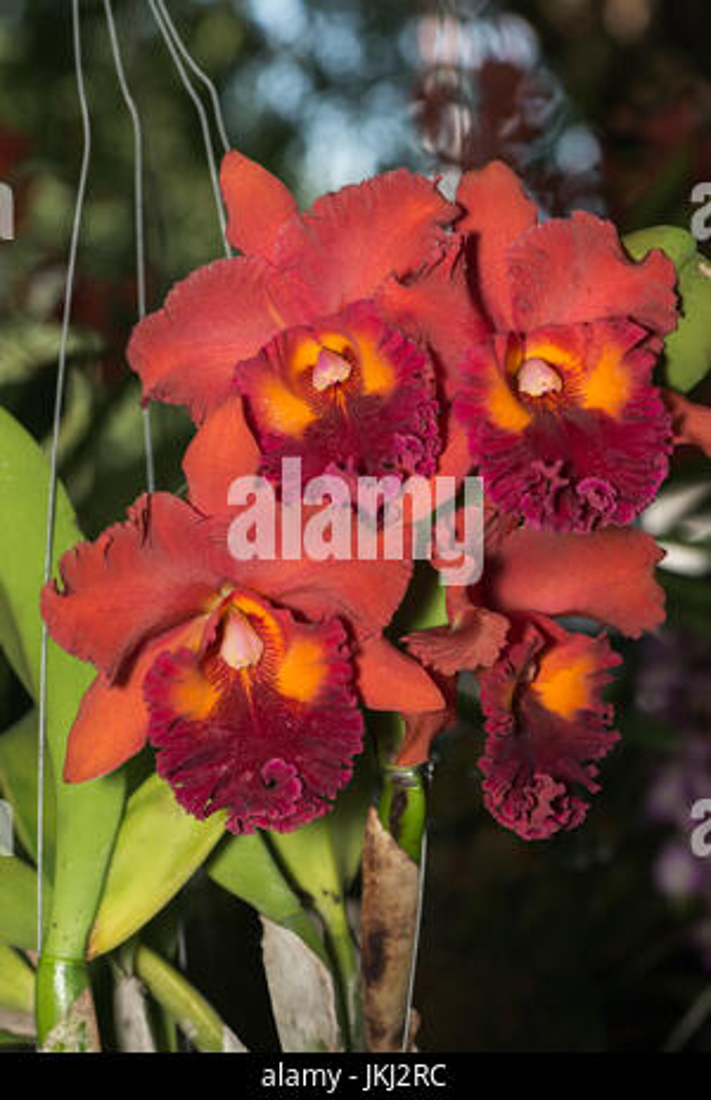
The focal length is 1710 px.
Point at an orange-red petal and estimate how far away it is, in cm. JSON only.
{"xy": [133, 582], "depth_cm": 49.2}
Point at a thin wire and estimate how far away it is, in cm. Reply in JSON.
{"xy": [415, 925], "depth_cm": 56.5}
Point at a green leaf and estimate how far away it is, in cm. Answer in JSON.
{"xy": [150, 861], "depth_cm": 54.7}
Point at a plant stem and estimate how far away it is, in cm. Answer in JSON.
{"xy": [344, 968], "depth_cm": 60.0}
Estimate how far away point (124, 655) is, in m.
0.49
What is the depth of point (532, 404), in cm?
49.0
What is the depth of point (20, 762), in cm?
58.6
